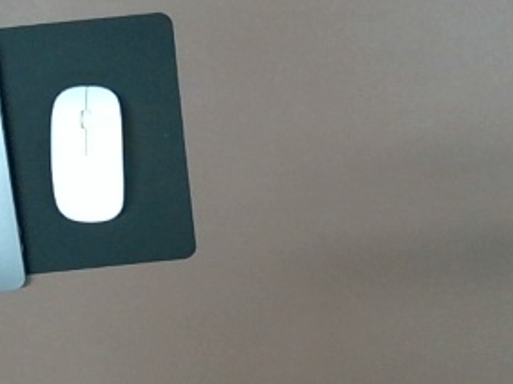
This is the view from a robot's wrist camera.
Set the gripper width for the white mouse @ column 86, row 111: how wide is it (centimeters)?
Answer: Maybe 5.7cm.
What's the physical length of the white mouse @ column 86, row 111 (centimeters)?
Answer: I'd say 11.2cm.
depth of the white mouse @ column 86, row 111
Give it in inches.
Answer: Estimated at 22.5in.
